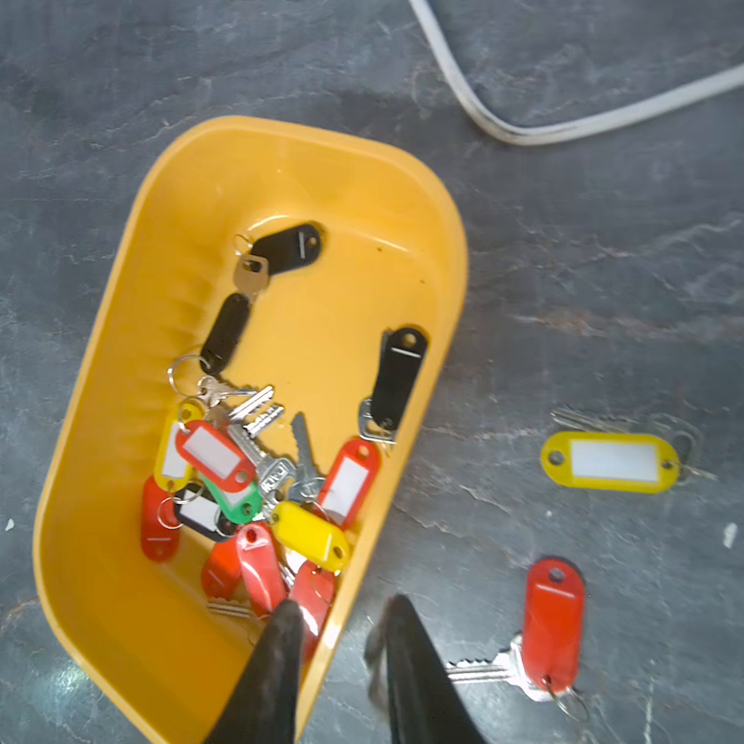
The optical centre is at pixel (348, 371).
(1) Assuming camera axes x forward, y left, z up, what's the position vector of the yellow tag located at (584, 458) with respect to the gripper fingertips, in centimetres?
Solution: (8.1, -10.1, 1.6)
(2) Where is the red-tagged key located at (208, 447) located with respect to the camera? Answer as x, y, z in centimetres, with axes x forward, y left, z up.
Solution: (23.3, 7.6, -4.1)
